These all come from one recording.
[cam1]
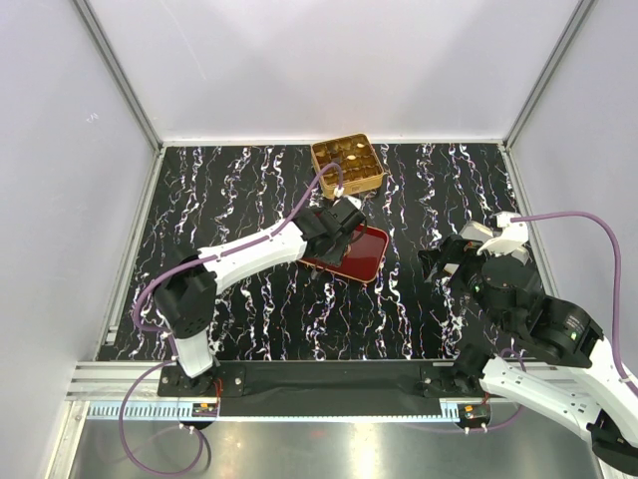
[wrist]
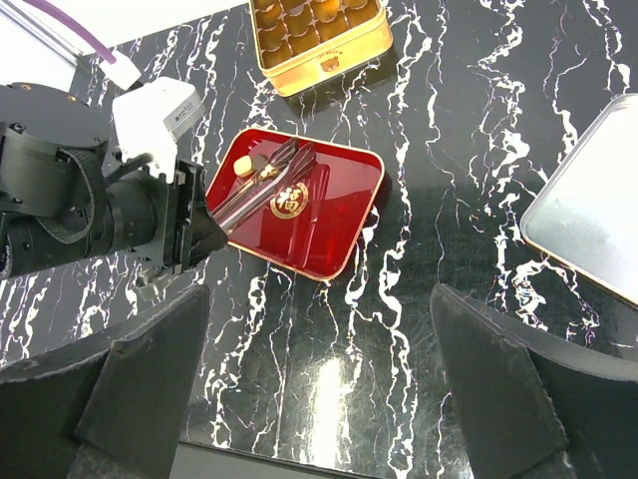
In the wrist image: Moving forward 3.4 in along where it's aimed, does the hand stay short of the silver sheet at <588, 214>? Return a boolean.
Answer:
True
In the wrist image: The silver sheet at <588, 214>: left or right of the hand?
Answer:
Right.
